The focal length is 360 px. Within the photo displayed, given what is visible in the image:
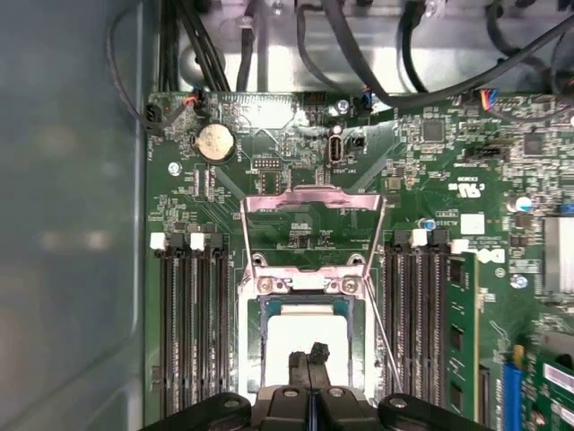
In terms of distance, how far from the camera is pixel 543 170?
20.3 cm

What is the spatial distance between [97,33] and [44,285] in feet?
0.358

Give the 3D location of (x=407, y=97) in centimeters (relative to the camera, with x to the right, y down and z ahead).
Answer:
(6.6, -6.7, 19.3)

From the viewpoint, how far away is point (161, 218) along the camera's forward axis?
7.93 inches

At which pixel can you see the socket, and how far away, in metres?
[309, 285], 0.196 metres

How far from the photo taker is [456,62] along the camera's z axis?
0.218m

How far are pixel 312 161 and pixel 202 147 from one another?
0.204ft

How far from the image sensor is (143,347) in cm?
20.0

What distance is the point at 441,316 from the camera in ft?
0.645

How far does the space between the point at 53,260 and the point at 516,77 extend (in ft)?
0.861

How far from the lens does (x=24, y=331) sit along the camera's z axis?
0.359 feet

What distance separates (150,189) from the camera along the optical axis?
20.1 centimetres

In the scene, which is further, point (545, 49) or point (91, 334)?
point (545, 49)

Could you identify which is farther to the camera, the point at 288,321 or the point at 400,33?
the point at 400,33

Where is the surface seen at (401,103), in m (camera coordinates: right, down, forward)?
(0.062, -0.063, 0.191)

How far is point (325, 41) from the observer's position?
21.8cm

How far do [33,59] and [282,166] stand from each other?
0.121 meters

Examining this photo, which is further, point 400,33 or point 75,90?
point 400,33
